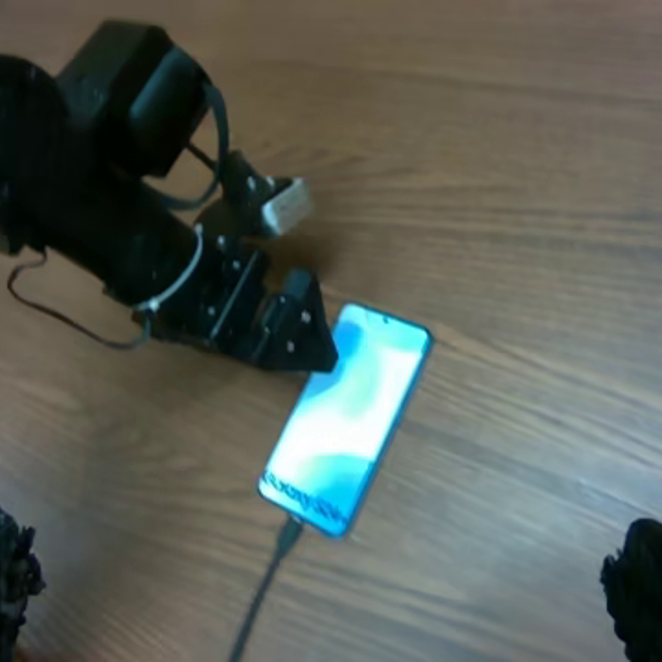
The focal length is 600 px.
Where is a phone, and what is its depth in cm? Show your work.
Location: (331, 444)
Endpoints: (298, 517), (391, 317)
Size in pixels = sqrt((391 - 298)**2 + (517 - 317)**2) = 221 px
True size ~ 15.6 cm
Depth = focal length * true size / size in pixels = 600 * 15.6 / 221 = 42.4 cm
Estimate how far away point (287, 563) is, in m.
0.412
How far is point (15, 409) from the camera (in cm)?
54.1
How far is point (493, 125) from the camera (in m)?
0.474
